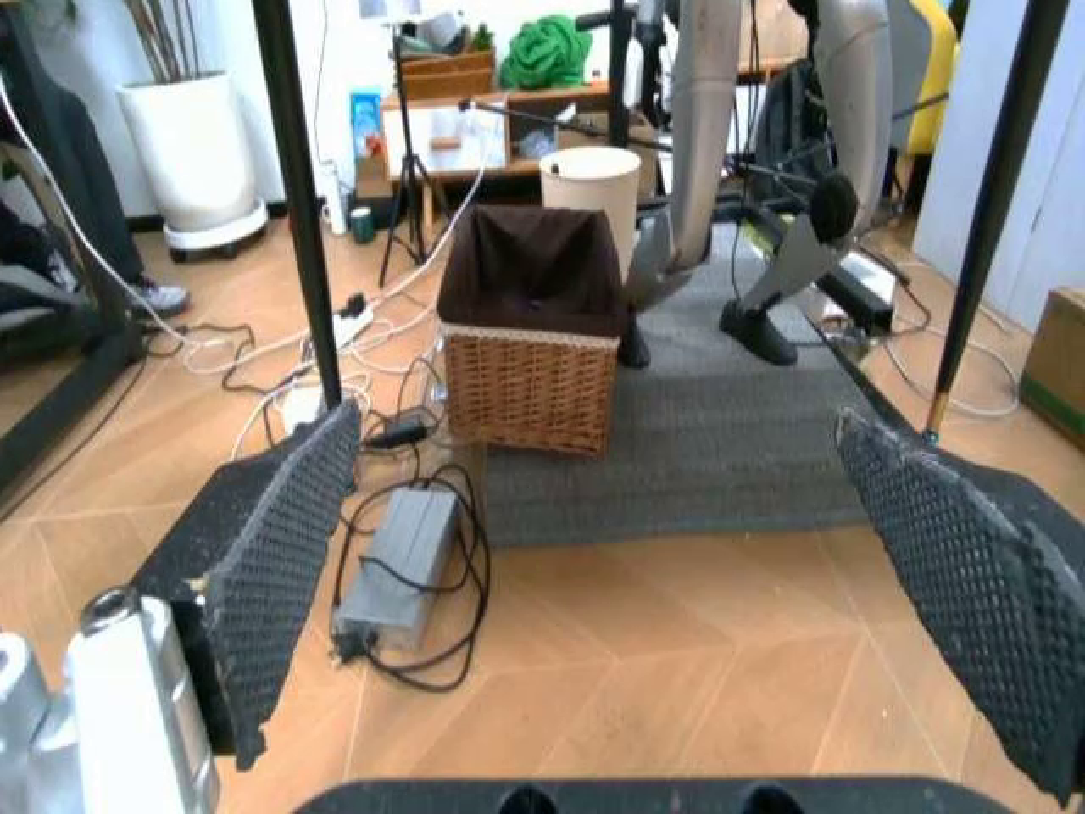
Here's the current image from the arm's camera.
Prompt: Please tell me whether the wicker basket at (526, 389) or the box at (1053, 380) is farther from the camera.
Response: the box

